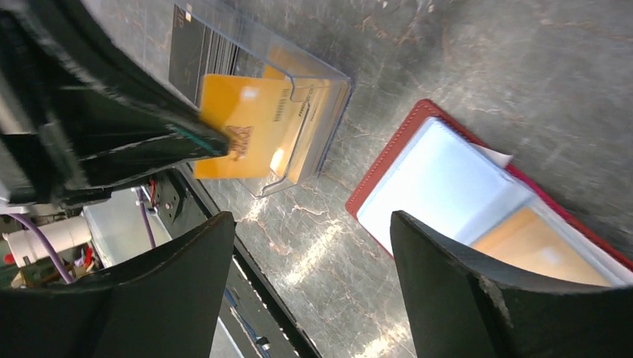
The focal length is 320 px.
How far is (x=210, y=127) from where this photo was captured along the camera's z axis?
7.53 inches

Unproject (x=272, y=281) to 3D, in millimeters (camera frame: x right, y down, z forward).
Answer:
(-47, 112, 357)

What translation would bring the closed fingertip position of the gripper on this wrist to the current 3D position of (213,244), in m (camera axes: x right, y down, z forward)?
(-0.036, 0.007, -0.030)

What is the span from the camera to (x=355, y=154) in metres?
0.245

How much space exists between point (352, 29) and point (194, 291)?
0.196 m

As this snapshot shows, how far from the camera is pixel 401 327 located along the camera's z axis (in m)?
0.253

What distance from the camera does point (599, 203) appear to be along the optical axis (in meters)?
0.155

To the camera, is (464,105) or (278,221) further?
(278,221)

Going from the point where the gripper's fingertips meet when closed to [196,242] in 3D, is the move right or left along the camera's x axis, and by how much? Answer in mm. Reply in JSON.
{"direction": "left", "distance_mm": 37}

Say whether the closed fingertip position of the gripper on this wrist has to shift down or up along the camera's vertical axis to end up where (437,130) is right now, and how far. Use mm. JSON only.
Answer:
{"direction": "up", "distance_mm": 46}

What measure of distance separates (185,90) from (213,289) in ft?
1.054

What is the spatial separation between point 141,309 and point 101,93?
0.393ft

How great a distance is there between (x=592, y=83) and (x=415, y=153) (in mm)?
89

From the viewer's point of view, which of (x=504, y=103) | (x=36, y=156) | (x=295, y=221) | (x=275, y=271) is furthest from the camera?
(x=275, y=271)

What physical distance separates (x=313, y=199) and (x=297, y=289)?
0.107 m

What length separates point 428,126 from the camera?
19.1 cm

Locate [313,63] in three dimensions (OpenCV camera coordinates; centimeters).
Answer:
(-0.1, -8.7, 23.7)

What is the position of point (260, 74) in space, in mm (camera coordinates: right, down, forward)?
(-50, -97, 294)

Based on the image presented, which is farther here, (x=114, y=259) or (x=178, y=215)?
(x=114, y=259)

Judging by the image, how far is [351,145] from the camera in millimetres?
246

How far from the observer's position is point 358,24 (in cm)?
21.9

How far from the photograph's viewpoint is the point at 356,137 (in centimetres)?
24.1

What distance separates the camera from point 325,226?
11.18 inches

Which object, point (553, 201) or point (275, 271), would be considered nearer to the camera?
point (553, 201)

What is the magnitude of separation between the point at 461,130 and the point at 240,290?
331 mm

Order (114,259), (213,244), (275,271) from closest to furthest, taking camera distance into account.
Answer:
(213,244)
(275,271)
(114,259)

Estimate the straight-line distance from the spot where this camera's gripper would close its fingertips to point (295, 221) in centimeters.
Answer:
16.2
